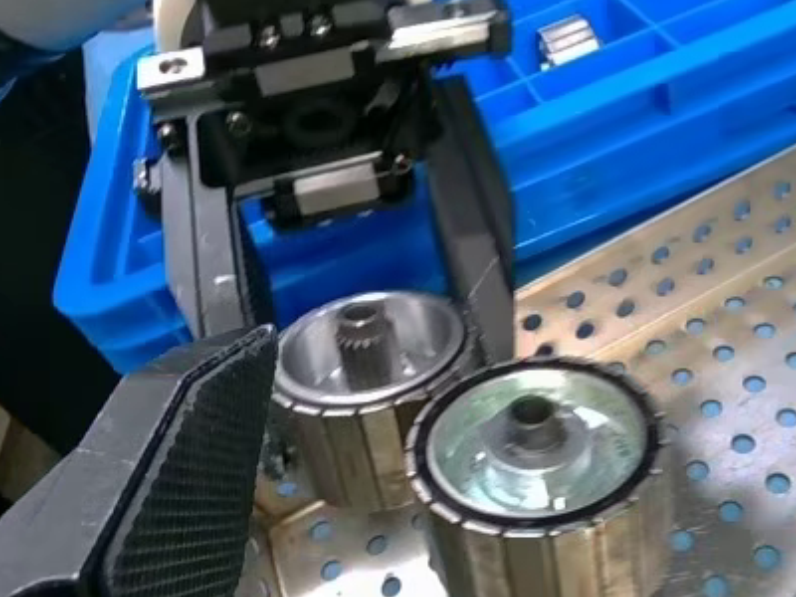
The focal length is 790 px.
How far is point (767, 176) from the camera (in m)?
0.234
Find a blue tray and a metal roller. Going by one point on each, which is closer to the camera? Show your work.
Blue tray: at (739, 50), depth ≈ 24.8 cm
Metal roller: at (536, 472), depth ≈ 12.3 cm
Comparison: 12.3 < 24.8
Answer: metal roller
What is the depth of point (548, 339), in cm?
23.8
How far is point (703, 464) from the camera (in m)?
0.211
